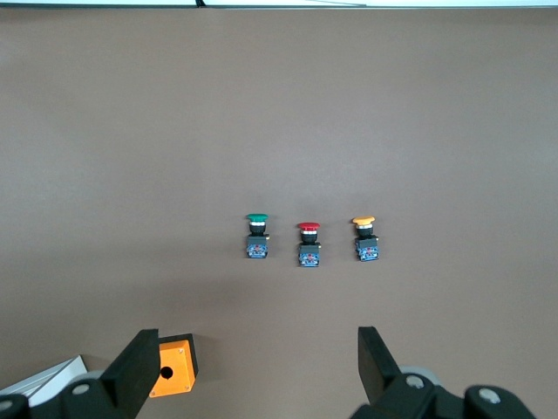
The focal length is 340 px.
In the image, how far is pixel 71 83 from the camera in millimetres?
607

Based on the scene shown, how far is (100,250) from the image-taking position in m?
0.622

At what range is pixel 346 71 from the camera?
618 mm

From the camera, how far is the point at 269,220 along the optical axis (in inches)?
24.71

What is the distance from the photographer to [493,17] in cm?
61.9

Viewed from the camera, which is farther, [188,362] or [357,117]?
[357,117]

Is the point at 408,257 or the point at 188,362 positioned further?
the point at 408,257

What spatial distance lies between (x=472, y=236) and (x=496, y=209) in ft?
0.227

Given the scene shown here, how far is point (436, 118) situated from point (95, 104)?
24.75 inches

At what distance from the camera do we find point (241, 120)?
0.617 metres

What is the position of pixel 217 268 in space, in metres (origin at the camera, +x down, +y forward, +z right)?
(0.107, 0.629, -0.118)

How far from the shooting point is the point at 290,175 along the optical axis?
62.5cm

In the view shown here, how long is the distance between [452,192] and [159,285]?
1.894 feet

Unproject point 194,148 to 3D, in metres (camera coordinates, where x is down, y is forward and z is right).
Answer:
(-0.114, 0.618, -0.158)

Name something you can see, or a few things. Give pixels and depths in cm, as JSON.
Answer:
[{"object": "yellow button", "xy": [364, 236], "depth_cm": 61.3}]

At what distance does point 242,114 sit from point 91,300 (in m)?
0.447

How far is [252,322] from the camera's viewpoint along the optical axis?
25.01 inches
